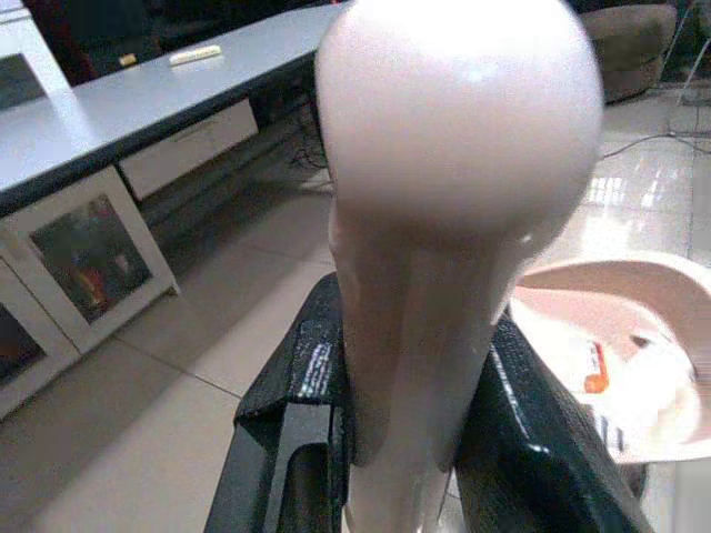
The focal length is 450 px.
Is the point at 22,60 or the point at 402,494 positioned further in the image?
the point at 22,60

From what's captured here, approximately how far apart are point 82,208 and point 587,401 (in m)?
1.20

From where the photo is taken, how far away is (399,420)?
2.53 inches

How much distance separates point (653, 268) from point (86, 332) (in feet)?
4.23

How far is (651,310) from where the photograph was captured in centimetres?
49.4

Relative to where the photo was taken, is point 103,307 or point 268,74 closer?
point 268,74

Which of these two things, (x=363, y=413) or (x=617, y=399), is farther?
(x=617, y=399)

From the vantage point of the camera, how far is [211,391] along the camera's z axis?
102.3 centimetres

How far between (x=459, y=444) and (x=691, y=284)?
0.51 metres

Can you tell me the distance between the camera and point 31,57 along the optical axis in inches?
39.97

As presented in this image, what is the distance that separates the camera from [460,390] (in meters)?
0.06

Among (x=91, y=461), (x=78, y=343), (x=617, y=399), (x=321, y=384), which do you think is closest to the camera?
(x=321, y=384)

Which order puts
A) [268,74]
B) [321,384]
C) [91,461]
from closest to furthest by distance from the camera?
[321,384]
[268,74]
[91,461]

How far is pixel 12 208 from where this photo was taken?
0.51m

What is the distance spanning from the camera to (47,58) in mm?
1036

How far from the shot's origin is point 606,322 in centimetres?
51.2

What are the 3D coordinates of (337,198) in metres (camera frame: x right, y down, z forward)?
(-0.003, -0.010, 0.062)

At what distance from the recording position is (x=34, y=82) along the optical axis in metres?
1.02

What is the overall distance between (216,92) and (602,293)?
603 mm

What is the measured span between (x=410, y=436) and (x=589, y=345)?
516mm

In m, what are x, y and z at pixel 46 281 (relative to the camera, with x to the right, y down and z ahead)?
(-0.774, 0.031, 1.109)

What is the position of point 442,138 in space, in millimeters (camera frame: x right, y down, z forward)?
(10, -16, 56)

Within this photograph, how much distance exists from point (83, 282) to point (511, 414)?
53.18 inches
